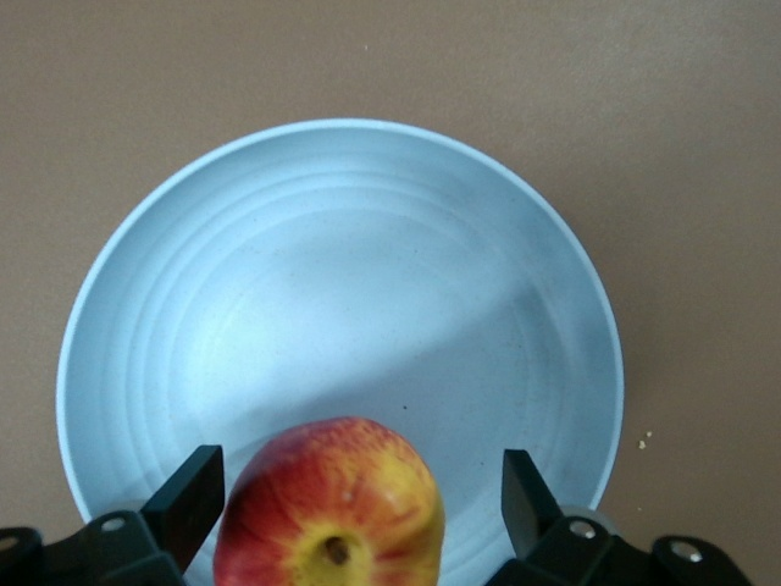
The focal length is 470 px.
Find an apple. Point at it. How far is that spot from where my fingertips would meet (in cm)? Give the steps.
Where the fingertips would meet: at (364, 477), depth ≈ 16.4 cm
Apple: at (330, 503), depth ≈ 13.4 cm
Forward = object depth − fingertip depth = 13.4 − 16.4 = -3.0 cm
Right of the fingertips ≈ -0.8 cm
Down from the fingertips ≈ -0.4 cm
Total distance = √(forward² + right² + down²) = √((-3.0)² + (-0.8)² + (-0.4)²) = 3.1 cm
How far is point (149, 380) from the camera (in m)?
0.18
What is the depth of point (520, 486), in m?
0.13
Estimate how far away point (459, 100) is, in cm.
18.9
